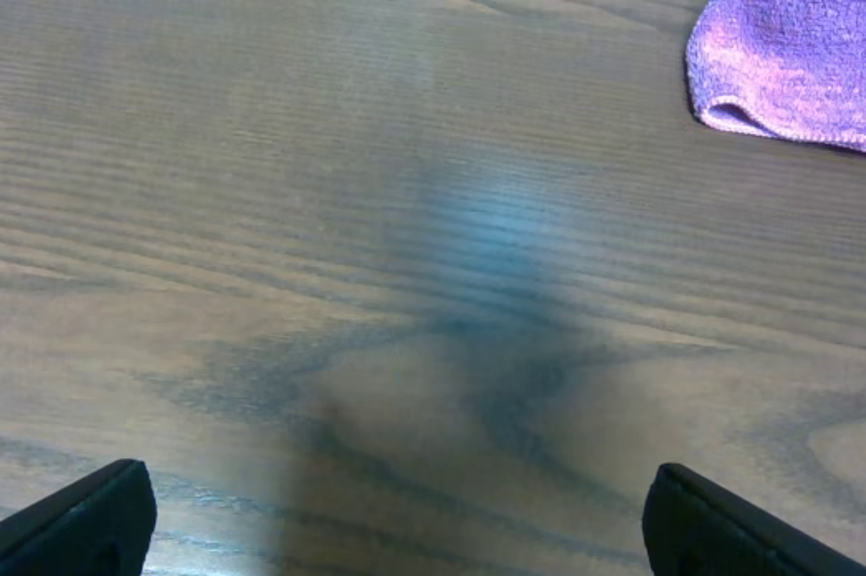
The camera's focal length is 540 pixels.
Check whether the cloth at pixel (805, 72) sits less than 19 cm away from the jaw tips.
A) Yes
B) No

B

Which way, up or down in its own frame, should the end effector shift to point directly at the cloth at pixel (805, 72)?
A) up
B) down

A

